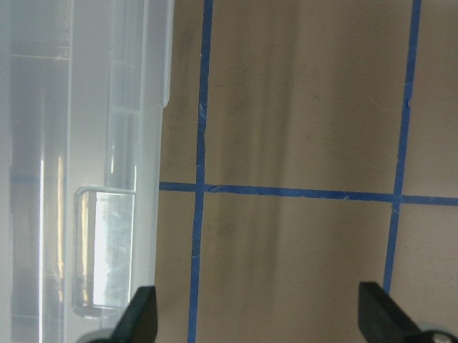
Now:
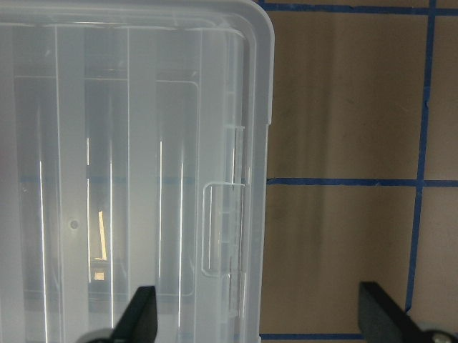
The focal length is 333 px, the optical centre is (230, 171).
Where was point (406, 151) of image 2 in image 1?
[381, 160]
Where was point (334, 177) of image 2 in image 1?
[294, 187]
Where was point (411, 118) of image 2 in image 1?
[389, 119]
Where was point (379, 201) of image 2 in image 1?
[347, 218]
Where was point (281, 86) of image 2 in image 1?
[233, 74]
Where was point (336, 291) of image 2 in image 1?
[293, 324]
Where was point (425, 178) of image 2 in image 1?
[403, 193]
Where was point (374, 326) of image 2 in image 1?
on the gripper
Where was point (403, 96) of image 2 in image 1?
[379, 93]
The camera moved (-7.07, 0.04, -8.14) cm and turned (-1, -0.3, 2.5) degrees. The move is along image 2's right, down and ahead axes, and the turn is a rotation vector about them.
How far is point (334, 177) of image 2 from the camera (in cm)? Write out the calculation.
In image 1: (294, 187)
Lens distortion: small
With the camera's turn undone = (294, 187) rotated by (1, 0.3, -2.5) degrees = (296, 178)
Shift in x = 296 - 334 = -38 px
Pixels from centre = 296 - 230 = 66 px
Depth = (focal length * move right - pixels from centre * move ahead) / shift = (333 * (-7.07) - 66 * (-8.14)) / (-38) = (-2354.31 - (-537.24)) / (-38) = -1817.07 / (-38) = 47.8 cm
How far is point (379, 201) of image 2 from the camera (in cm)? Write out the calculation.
In image 1: (347, 218)
Lens distortion: small
With the camera's turn undone = (347, 218) rotated by (1, 0.3, -2.5) degrees = (351, 207)
Shift in x = 351 - 379 = -28 px
Pixels from centre = 351 - 230 = 121 px
Depth = (focal length * move right - pixels from centre * move ahead) / shift = (333 * (-7.07) - 121 * (-8.14)) / (-28) = (-2354.31 - (-984.94)) / (-28) = -1369.37 / (-28) = 48.9 cm
